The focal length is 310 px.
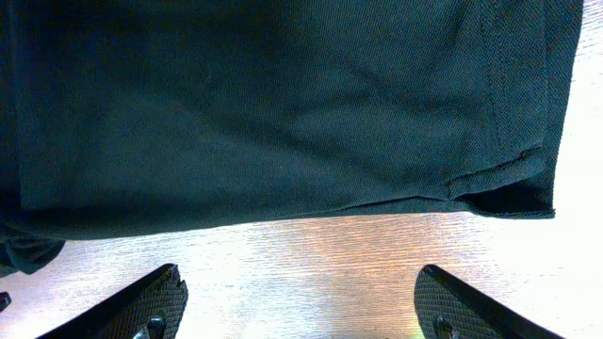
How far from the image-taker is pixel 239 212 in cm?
20.0

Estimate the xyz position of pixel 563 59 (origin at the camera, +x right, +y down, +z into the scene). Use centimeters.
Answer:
(10.6, -4.3, 12.1)

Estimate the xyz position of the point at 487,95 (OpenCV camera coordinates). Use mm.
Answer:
(82, -32, 132)

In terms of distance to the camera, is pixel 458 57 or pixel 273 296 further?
pixel 273 296

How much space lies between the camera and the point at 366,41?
0.14 m

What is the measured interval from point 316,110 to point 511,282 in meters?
0.16

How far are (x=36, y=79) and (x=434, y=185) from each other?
238 mm

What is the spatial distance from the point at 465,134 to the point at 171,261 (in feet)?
0.77

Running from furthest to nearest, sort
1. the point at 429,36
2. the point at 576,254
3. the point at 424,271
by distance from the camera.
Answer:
the point at 576,254
the point at 429,36
the point at 424,271

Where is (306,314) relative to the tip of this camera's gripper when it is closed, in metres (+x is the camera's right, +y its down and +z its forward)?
(0.007, 0.082, 0.150)

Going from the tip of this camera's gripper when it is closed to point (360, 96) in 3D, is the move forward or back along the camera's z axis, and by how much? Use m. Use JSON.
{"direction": "forward", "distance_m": 0.052}

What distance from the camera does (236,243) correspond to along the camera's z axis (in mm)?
224

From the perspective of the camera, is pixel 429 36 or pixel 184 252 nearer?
pixel 429 36

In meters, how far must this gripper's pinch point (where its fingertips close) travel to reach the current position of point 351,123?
0.09

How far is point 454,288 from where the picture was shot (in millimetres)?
74

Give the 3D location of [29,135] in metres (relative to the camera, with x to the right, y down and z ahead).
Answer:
(-0.182, -0.022, 0.204)

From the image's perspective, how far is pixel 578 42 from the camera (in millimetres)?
120

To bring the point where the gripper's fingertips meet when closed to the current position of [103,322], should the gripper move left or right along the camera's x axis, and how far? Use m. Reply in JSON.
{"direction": "left", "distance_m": 0.038}

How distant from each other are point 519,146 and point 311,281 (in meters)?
0.16

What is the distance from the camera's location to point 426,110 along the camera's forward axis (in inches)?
5.57

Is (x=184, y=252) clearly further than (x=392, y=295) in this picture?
Yes

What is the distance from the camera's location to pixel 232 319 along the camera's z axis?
0.904 ft

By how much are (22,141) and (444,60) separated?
0.27 meters

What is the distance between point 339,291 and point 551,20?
0.635ft

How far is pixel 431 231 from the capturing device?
179 mm

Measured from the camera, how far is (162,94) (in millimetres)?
174

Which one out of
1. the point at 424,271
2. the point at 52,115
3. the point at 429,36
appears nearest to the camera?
the point at 424,271
